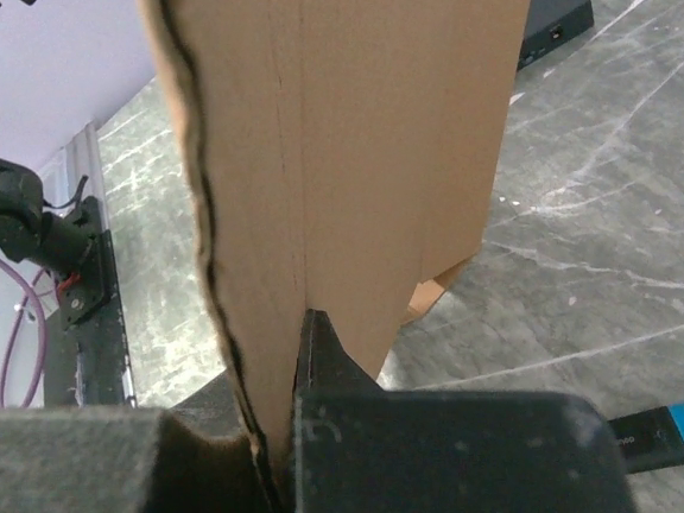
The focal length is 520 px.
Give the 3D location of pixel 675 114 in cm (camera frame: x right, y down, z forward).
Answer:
(21.9, -9.3, 34.3)

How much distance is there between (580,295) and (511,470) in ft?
1.05

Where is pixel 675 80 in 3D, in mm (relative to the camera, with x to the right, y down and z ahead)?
(226, -120, 354)

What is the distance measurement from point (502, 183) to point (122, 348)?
396mm

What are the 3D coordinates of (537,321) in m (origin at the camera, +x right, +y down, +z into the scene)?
(0.122, 0.040, 0.325)

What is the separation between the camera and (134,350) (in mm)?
506

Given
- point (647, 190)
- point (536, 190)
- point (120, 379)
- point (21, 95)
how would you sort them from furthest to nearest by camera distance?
point (21, 95) > point (120, 379) > point (536, 190) > point (647, 190)

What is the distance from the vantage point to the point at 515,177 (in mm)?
381

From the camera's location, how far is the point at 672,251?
306 mm

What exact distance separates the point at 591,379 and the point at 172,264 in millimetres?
408

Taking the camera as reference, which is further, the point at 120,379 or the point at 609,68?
the point at 120,379

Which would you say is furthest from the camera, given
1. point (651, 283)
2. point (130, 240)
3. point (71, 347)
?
point (130, 240)

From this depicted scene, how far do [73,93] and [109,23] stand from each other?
12.5 cm

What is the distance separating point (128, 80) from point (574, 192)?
70.3 centimetres

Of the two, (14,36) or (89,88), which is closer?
(14,36)

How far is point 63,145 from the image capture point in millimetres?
822

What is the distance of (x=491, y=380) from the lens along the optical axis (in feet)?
1.06

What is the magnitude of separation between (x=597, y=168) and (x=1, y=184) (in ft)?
1.82

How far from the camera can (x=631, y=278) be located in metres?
0.31

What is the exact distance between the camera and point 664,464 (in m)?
0.25

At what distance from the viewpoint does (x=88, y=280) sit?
0.59 meters

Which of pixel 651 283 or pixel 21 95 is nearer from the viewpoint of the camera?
pixel 651 283

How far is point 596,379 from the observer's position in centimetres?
29.5
